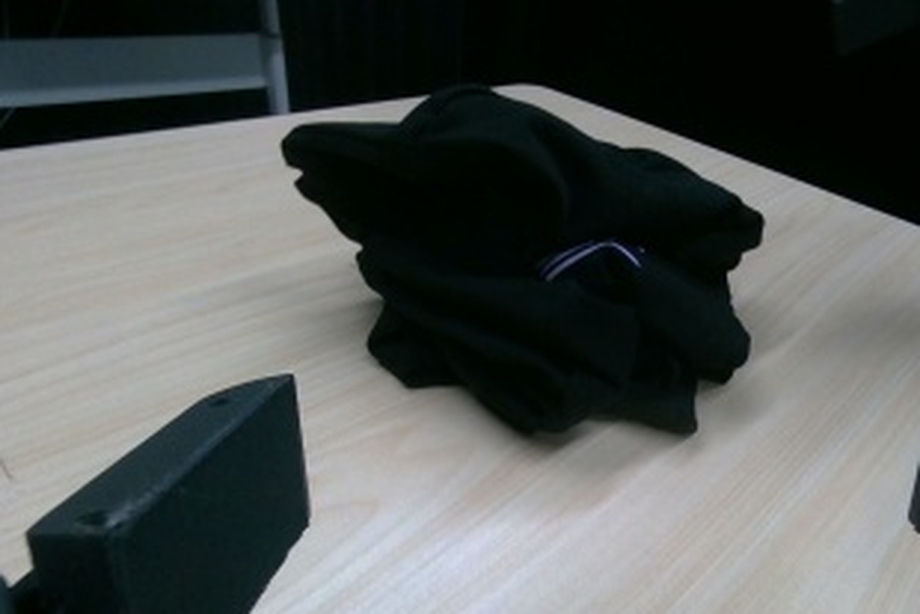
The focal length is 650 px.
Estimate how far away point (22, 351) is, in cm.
24.8
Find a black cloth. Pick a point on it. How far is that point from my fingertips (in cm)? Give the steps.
Where the fingertips would meet: at (607, 399), depth ≈ 11.4 cm
Black cloth: at (553, 244), depth ≈ 24.0 cm
Ahead = object depth - fingertip depth = 24.0 - 11.4 = 12.6 cm
Right of the fingertips ≈ -0.9 cm
Down from the fingertips ≈ -4.9 cm
Distance = √(ahead² + right² + down²) = √(12.6² + (-0.9)² + (-4.9)²) = 13.5 cm
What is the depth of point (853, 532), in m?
0.23
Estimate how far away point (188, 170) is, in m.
0.40
